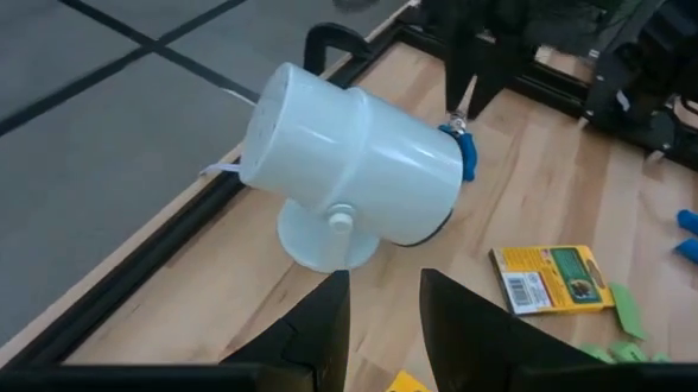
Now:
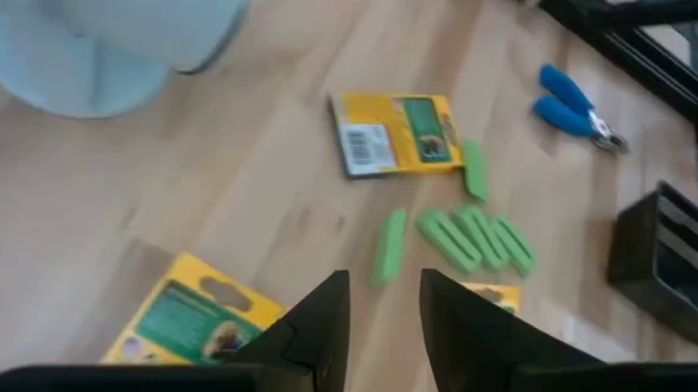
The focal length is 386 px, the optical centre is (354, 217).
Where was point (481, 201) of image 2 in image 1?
[638, 340]
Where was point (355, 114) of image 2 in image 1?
[513, 264]
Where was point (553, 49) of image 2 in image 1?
[688, 192]
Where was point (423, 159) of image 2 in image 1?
[575, 300]
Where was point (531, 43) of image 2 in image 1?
[663, 190]
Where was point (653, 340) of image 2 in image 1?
out of view
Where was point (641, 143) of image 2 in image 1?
out of view
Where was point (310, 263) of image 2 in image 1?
hidden
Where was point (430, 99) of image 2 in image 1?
[574, 248]
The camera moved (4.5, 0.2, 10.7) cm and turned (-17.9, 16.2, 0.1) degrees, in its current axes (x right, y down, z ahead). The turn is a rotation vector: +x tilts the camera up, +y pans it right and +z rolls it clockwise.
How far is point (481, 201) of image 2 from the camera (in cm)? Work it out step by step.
Same point in image 1: (638, 340)
Lens distortion: small
Without the rotation = (638, 340) rotated by (17.9, -16.2, -0.1) degrees = (487, 206)
Disparity in x = 487 - 481 = 6 px, too small to triangulate
Estimated depth ≈ 34.2 cm
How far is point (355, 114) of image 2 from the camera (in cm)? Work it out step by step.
Same point in image 1: (513, 264)
Lens distortion: small
Without the rotation = (513, 264) rotated by (17.9, -16.2, -0.1) degrees = (396, 142)
Disparity in x = 396 - 355 = 41 px
Pixels from centre = 396 - 354 = 42 px
Depth = (focal length * move right - pixels from centre * move ahead) / disparity = (386 * 4.5 - 42 * 10.7) / 41 = (1737 - 449.4) / 41 = 1287.6 / 41 = 31.4 cm
